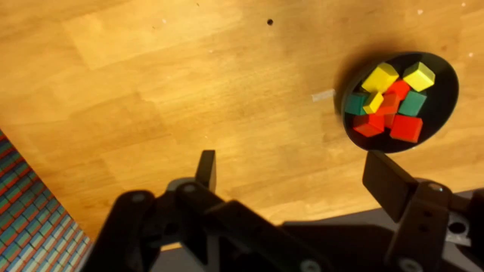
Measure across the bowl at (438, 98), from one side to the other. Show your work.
Physical size ≈ 16.1 cm
Edges: (385, 59), (416, 146)
Size in pixels = √((416 - 385)² + (146 - 59)²) = 92 px
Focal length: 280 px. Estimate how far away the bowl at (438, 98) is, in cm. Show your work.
Depth = focal length × physical size / size in pixels = 280 × 16.1 / 92 = 49.0 cm
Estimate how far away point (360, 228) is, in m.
0.10
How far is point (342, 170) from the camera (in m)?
0.57
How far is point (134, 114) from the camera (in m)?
0.50
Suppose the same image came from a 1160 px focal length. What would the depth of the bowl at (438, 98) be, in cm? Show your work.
Depth = focal length × physical size / size in pixels = 1160 × 16.1 / 92 = 203.0 cm
